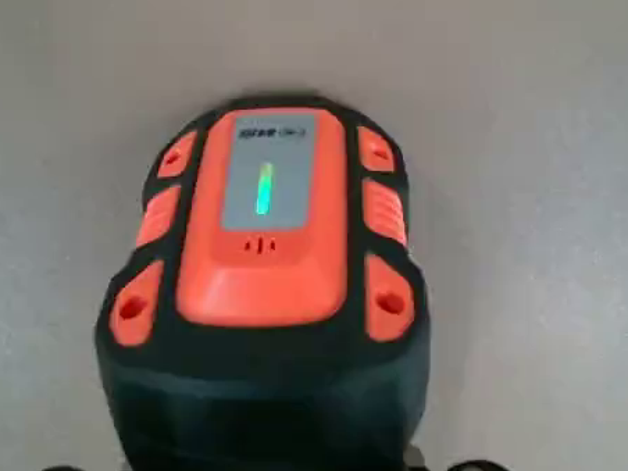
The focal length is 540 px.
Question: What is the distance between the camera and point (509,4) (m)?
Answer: 0.153 meters

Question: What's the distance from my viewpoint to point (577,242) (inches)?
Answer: 6.9 inches

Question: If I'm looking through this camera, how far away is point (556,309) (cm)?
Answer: 18.3 centimeters

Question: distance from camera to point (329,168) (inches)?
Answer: 5.2 inches

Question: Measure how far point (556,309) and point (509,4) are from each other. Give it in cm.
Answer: 10.0 centimeters

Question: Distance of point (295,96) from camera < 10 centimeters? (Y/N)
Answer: N

